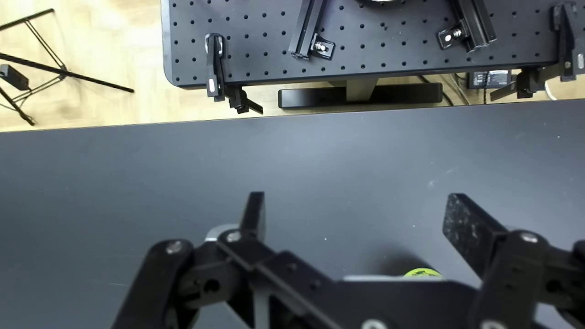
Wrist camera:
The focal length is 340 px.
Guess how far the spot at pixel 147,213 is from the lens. About 0.617m
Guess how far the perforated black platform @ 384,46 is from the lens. About 0.508m
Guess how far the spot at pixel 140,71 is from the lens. About 1.439m
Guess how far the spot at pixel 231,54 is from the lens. About 0.543m
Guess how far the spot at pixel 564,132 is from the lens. About 0.502m
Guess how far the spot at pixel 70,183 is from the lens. About 0.640m
